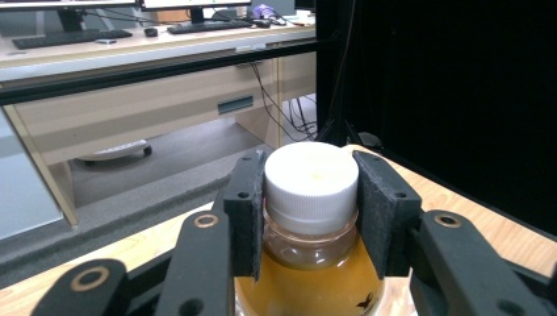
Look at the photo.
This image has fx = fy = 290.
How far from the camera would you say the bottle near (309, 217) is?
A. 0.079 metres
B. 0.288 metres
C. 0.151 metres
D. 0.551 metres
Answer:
A.
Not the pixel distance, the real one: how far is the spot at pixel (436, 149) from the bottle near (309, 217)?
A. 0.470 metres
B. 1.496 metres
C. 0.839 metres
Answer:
B.
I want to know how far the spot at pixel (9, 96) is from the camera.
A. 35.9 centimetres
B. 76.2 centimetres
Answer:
B.
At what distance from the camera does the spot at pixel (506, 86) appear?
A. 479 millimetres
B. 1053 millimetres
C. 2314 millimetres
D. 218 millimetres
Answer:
B.
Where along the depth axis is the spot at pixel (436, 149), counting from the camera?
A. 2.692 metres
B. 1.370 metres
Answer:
B.
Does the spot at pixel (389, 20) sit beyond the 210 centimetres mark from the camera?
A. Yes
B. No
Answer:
B.
